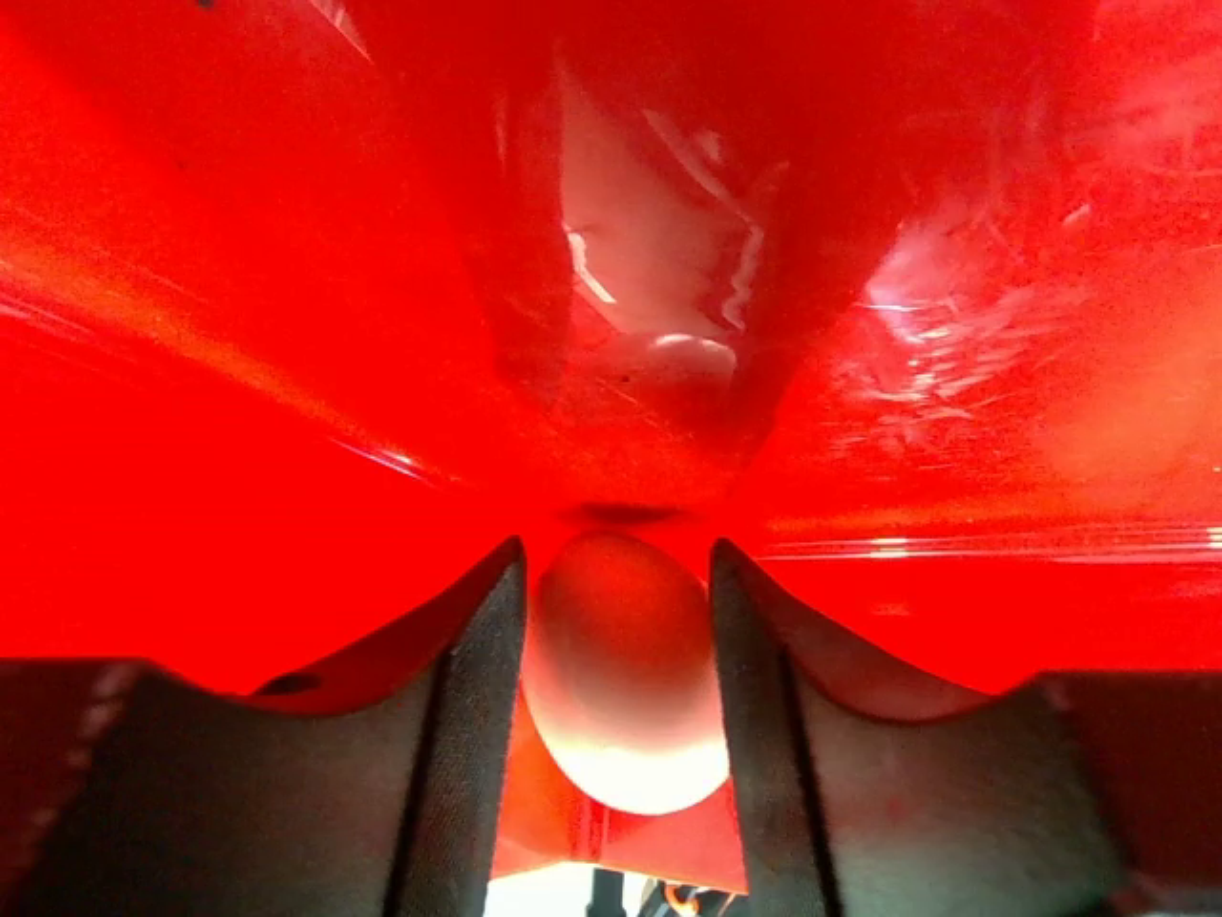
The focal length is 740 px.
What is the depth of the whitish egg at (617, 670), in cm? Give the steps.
Real size ≈ 5.5 cm
Edge pixels: (602, 539), (635, 812)
Size in pixels = √((635 - 602)² + (812 - 539)²) = 275 px
Distance from the camera = focal length × real size / size in pixels = 740 × 5.5 / 275 = 14.8 cm
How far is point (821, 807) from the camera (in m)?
0.07
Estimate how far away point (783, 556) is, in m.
0.18
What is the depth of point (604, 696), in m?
0.14
